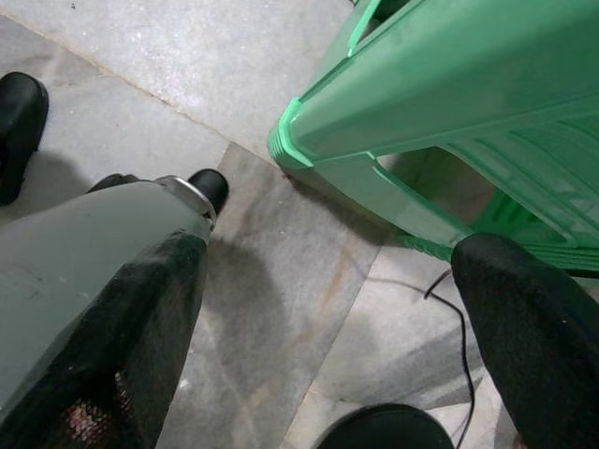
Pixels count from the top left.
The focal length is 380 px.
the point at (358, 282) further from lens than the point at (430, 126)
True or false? True
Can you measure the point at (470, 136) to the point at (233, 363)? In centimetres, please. 54.8 cm
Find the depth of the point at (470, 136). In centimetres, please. 20.8 cm
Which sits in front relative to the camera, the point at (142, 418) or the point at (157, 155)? The point at (142, 418)
